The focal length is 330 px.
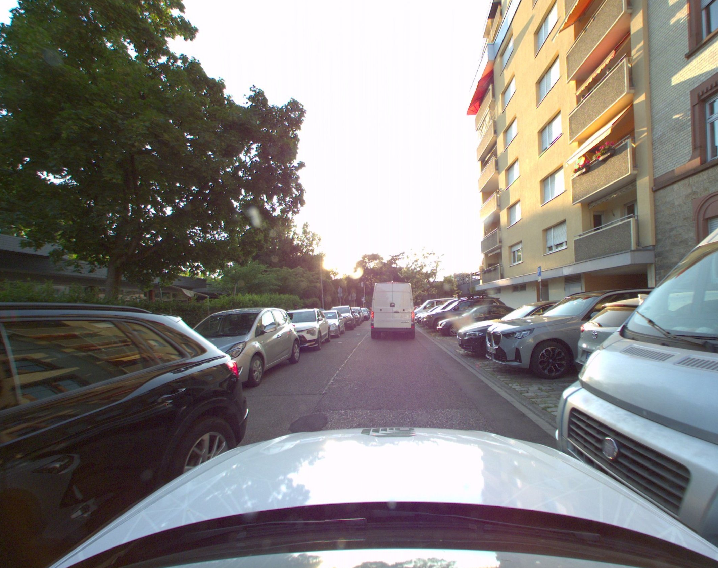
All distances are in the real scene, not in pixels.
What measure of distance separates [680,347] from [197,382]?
3.15 m

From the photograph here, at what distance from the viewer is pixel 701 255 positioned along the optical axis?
2.41 m

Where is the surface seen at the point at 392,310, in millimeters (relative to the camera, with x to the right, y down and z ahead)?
(1479, 1157, 14027)

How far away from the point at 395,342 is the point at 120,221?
31.0 feet

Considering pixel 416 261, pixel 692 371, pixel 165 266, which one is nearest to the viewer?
pixel 692 371

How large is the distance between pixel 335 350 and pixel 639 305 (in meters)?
9.60

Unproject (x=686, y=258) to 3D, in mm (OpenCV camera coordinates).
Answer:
(2715, -209, 2516)

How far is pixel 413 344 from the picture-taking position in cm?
1350

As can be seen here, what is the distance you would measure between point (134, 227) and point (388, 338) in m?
10.1

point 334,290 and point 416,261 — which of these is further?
point 416,261

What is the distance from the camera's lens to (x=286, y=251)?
161ft

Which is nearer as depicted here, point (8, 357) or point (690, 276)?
point (8, 357)

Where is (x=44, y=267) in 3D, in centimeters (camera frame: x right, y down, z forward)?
(-1278, -60, 1440)

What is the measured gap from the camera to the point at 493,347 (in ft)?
22.4

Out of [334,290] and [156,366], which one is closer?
[156,366]

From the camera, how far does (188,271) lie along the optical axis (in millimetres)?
17812

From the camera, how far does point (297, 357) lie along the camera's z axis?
366 inches

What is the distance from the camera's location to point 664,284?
2.53 metres

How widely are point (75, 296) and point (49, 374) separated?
316 inches

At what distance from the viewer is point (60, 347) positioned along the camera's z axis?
9.56 ft

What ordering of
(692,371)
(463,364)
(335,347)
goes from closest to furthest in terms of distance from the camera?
(692,371)
(463,364)
(335,347)

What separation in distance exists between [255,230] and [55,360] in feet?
38.5

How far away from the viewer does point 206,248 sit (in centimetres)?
1486
